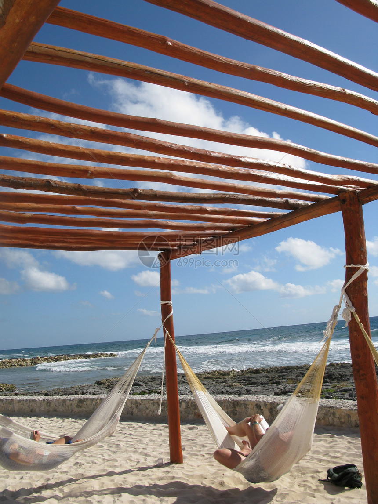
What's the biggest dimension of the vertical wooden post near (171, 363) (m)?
2.16 m.
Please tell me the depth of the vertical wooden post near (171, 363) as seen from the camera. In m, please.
4.37 m.
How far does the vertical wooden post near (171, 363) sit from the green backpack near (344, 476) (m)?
1.84 m.
